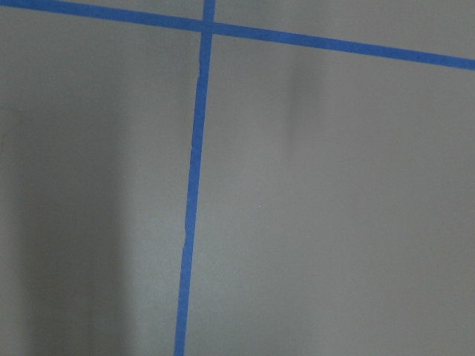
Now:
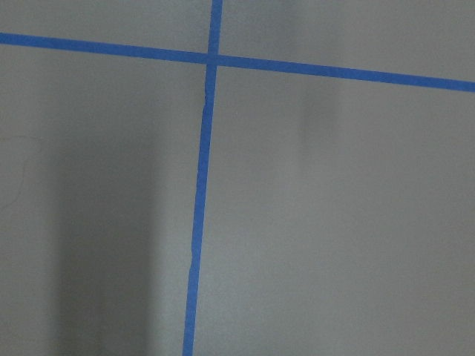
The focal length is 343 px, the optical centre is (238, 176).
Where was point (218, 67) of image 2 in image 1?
[213, 35]
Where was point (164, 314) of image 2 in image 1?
[156, 293]
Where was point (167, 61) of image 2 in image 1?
[158, 27]
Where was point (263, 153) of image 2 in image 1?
[259, 128]
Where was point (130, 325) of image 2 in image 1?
[122, 305]
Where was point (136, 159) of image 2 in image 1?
[125, 133]
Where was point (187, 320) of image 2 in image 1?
[180, 299]
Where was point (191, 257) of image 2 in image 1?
[184, 235]
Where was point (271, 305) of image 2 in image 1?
[265, 282]
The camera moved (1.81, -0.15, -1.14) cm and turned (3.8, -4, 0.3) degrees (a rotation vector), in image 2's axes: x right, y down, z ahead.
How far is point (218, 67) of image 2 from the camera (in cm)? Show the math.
In image 1: (213, 35)
Lens distortion: small
Without the rotation = (213, 35) rotated by (-3.8, 4, -0.3) degrees = (237, 61)
Disparity in x = 237 - 218 = 19 px
Pixels from centre = 237 - 238 = -1 px
Depth = (focal length * move right - pixels from centre * move ahead) / disparity = (343 * 1.81 - (-1) * (-1.14)) / 19 = (620.83 - 1.14) / 19 = 619.69 / 19 = 32.6 cm
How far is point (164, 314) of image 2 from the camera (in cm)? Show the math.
In image 1: (156, 293)
Lens distortion: small
Without the rotation = (156, 293) rotated by (-3.8, 4, -0.3) degrees = (180, 318)
Disparity in x = 180 - 164 = 16 px
Pixels from centre = 180 - 238 = -58 px
Depth = (focal length * move right - pixels from centre * move ahead) / disparity = (343 * 1.81 - (-58) * (-1.14)) / 16 = (620.83 - 66.12) / 16 = 554.71 / 16 = 34.7 cm
